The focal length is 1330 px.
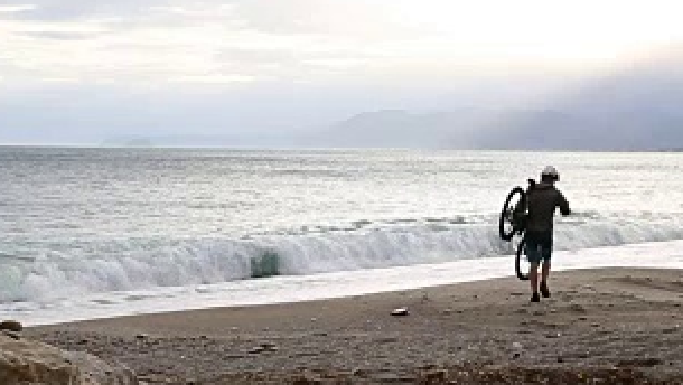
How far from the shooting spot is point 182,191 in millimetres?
66645

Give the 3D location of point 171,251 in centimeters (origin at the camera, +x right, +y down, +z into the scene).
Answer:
(-370, 130, 2925)

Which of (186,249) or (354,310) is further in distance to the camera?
(186,249)

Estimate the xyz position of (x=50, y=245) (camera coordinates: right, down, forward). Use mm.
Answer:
(-7319, 1345, 34058)

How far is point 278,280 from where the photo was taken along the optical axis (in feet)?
88.6

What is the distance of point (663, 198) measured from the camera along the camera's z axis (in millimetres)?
66211

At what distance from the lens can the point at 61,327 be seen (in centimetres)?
1831

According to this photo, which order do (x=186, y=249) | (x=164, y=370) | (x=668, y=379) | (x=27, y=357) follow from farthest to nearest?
(x=186, y=249)
(x=164, y=370)
(x=668, y=379)
(x=27, y=357)

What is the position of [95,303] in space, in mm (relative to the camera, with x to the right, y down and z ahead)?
(-4162, 1887, 22773)

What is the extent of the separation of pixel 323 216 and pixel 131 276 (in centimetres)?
2145

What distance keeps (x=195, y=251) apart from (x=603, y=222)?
14440 millimetres

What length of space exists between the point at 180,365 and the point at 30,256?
17214mm

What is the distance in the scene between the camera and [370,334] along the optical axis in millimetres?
15768

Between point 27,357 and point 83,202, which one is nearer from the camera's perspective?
point 27,357

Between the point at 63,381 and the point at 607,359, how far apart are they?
6483mm

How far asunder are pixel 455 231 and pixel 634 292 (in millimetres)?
15823

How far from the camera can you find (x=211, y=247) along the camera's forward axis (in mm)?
29712

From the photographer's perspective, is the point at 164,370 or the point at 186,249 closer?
the point at 164,370

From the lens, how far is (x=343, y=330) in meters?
16.5

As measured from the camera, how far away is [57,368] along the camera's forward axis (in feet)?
23.1

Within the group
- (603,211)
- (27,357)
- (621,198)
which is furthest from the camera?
(621,198)

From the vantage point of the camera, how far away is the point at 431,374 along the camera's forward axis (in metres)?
11.7

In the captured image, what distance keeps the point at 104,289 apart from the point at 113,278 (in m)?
0.57
